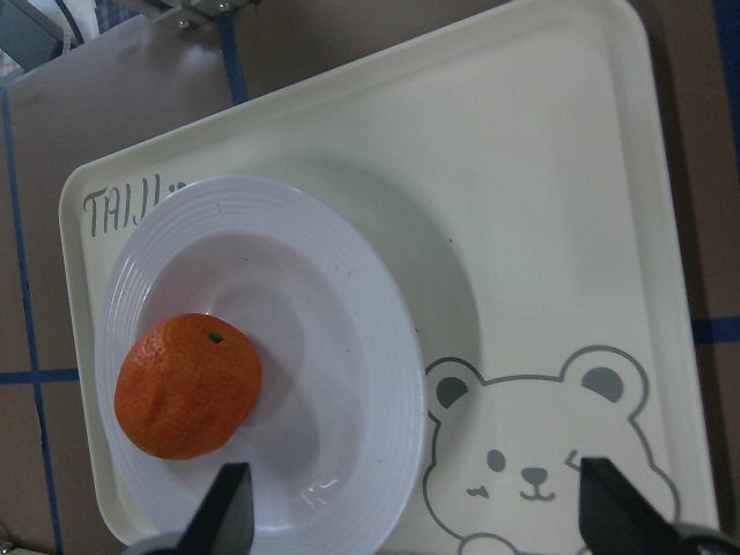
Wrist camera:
Q: Along the approach direction, how far must the gripper still advance to reach the orange near (189, 384)?
A: ~10.6 cm
Q: Which side of the fingers is the orange near (189, 384) on, and how far over?
A: 10.3 cm left
